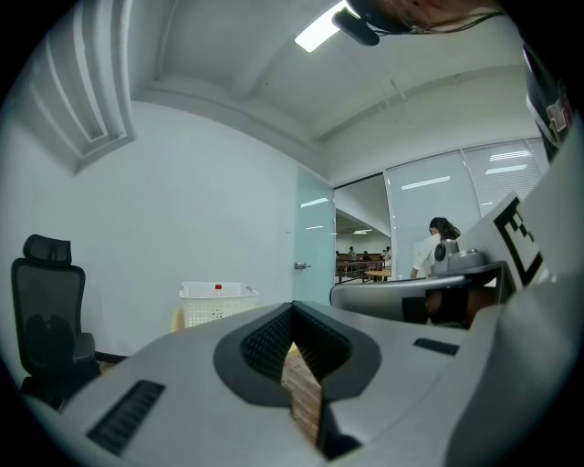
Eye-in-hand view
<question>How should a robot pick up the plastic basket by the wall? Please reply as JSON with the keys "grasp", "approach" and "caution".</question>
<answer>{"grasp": "pinch the top rim of the basket", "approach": "come down from above with the jaws open across the rim", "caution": "grip firmly but gently and lift it level, since it may have things inside"}</answer>
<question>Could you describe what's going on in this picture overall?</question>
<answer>This is a wide fisheye view from a gripper, whose grey body and black-lined jaws fill the foreground, inside a white-walled room. A mesh office chair and a plastic basket stand along the left side, and a glass door opens onto a larger space with tables and people. A dark-haired person in a white top is visible on the right, near the glass partition.</answer>
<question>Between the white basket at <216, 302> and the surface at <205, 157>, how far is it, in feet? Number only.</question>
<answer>4.4</answer>
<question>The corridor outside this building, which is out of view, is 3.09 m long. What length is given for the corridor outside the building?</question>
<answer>The corridor is given as 3.09 m long.</answer>
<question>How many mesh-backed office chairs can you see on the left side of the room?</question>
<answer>Just one</answer>
